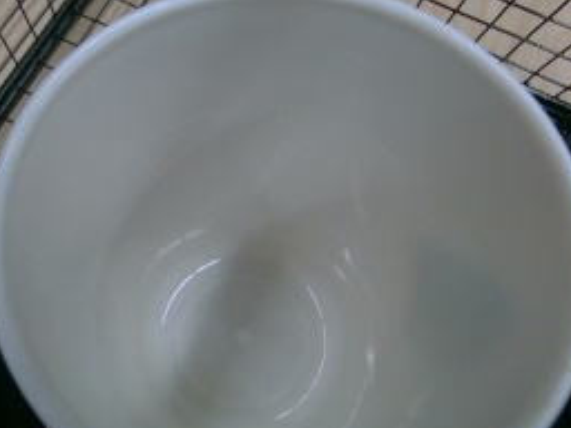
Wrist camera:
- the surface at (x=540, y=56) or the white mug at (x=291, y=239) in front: The white mug at (x=291, y=239)
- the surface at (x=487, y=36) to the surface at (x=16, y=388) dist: 9 in
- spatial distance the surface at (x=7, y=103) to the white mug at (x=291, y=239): 5 in
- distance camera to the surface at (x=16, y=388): 3 in
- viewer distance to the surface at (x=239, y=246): 5 in
